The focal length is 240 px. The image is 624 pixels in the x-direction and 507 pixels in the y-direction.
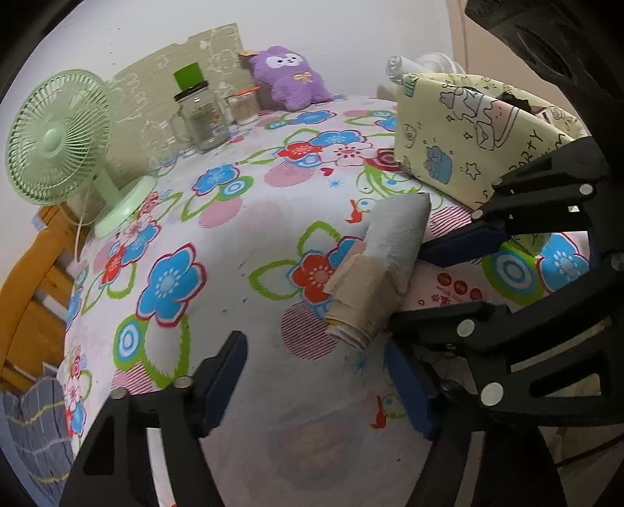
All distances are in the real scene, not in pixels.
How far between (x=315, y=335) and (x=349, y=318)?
0.04m

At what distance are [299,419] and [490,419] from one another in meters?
0.09

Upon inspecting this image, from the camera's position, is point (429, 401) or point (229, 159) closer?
point (429, 401)

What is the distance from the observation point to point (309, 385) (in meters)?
0.12

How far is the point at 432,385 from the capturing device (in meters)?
0.07

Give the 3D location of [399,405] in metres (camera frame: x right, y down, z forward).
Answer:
(0.043, 0.067, 0.101)

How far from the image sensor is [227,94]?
0.44 m

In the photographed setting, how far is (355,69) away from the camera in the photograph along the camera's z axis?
0.57 m

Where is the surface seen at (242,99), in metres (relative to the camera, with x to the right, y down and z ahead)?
(-0.155, -0.373, 0.402)

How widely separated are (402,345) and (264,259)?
0.390ft

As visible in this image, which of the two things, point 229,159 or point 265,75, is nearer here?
point 229,159

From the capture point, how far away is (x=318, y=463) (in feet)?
0.30

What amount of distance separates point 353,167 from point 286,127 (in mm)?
215

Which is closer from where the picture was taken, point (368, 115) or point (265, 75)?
point (368, 115)

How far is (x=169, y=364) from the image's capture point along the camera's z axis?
140 millimetres

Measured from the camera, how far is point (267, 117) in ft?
1.46

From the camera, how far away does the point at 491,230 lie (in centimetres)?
8.9
